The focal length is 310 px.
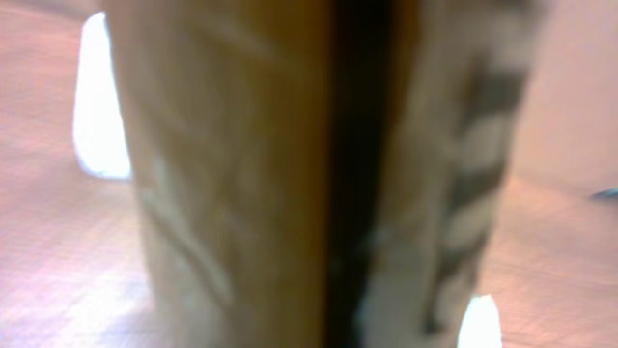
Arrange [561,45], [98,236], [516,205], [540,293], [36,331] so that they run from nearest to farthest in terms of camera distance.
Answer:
[36,331], [98,236], [561,45], [540,293], [516,205]

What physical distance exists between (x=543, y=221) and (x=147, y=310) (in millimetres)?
552

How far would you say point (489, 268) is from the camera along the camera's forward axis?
40.3 centimetres

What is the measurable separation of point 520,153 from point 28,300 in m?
0.623

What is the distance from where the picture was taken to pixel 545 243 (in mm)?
465

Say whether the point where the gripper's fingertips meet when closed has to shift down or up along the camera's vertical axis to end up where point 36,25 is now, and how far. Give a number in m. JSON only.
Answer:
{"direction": "up", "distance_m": 0.184}

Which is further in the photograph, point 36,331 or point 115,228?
point 115,228

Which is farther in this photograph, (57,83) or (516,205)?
(516,205)

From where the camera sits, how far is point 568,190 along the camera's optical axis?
55.2 cm

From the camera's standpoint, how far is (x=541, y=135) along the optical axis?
463 mm

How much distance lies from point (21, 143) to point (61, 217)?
76 mm

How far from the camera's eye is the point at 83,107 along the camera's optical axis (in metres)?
0.235

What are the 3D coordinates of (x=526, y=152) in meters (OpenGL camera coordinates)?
(0.354, 0.033, -0.499)

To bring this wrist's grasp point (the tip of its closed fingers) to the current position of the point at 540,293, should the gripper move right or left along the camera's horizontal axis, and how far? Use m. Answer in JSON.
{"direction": "right", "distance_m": 0.314}

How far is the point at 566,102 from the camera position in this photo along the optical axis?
0.405m

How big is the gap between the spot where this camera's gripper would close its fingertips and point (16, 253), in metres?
0.256

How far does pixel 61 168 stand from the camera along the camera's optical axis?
267mm

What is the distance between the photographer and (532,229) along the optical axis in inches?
18.43

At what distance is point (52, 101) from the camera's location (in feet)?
0.946

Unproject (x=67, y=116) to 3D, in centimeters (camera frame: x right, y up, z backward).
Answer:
(-22.2, 5.2, -28.7)

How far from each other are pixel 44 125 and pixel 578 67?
0.558 m

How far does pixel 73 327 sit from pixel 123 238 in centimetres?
6.9

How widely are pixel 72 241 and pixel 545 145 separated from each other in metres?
0.614

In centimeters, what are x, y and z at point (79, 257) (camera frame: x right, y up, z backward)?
(-17.8, -6.7, -24.4)

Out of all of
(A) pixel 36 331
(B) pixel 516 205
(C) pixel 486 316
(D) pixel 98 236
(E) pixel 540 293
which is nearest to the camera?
(A) pixel 36 331

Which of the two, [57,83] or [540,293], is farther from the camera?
[540,293]

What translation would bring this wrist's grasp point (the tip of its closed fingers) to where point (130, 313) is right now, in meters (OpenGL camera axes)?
(-0.136, -0.075, -0.146)
